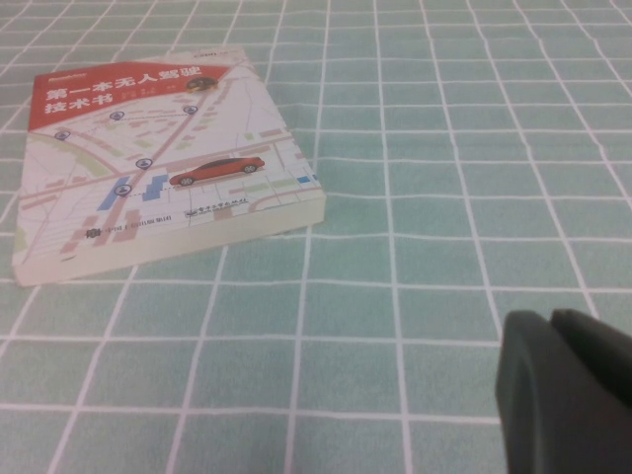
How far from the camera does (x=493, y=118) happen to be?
0.460 m

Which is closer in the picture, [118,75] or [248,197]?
[248,197]

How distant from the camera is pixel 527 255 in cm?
34.1

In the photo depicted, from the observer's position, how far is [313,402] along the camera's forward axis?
0.888 ft

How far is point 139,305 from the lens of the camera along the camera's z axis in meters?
0.322

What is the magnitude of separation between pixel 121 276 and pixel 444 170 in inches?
8.75

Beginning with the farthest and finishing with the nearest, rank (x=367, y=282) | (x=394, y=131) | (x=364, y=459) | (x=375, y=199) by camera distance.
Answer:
(x=394, y=131)
(x=375, y=199)
(x=367, y=282)
(x=364, y=459)

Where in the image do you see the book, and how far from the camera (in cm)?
[159,159], 41.0 cm

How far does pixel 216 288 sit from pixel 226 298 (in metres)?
0.010

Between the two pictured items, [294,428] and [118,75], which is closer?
[294,428]

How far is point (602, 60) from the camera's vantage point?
0.531 metres

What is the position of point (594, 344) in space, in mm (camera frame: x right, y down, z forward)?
(46, 16, 97)

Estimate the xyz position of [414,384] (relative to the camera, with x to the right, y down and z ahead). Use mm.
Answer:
(49, 65, 276)

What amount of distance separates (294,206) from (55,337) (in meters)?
0.149

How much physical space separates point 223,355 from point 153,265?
8.5 cm

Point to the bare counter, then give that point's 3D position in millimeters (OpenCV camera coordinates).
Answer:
(444, 248), at (79, 3, 348)

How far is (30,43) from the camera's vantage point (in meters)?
0.617

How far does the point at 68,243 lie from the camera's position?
1.135 ft

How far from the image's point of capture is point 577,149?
424 mm
